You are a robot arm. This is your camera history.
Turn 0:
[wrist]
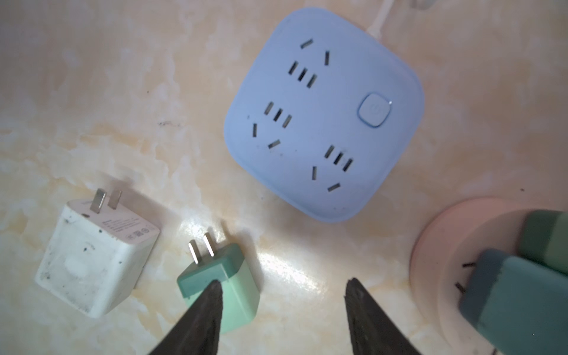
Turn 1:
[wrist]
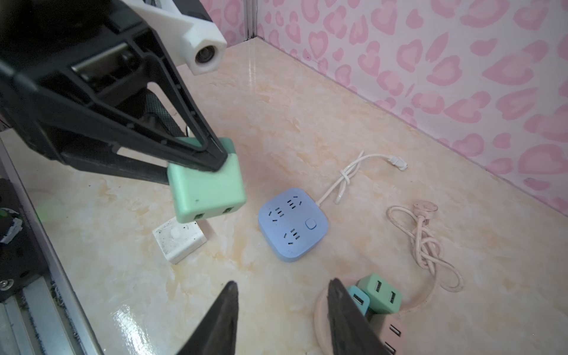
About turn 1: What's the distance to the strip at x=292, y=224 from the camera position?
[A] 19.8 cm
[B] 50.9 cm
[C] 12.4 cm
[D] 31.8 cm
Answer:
[D]
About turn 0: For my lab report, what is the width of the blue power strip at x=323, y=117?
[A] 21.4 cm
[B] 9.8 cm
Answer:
[B]
